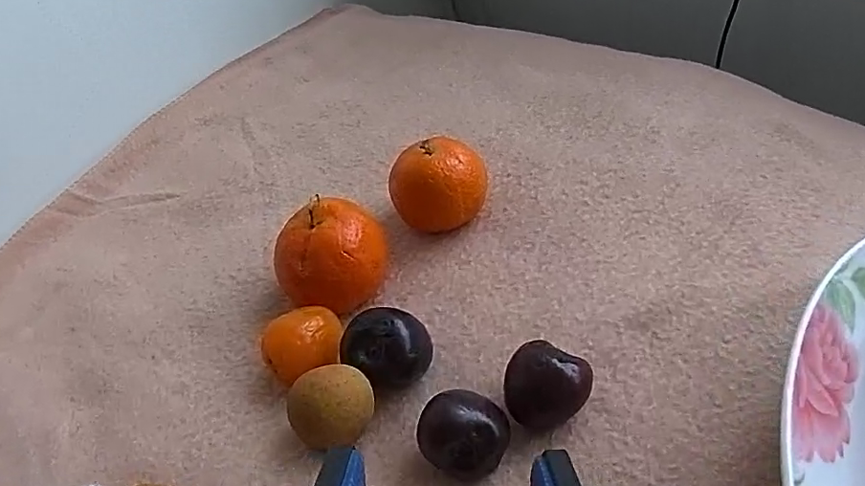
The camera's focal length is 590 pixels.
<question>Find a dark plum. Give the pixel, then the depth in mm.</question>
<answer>(461, 431), 149 millimeters</answer>
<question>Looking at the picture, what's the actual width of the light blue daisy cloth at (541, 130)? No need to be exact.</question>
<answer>light blue daisy cloth not found</answer>
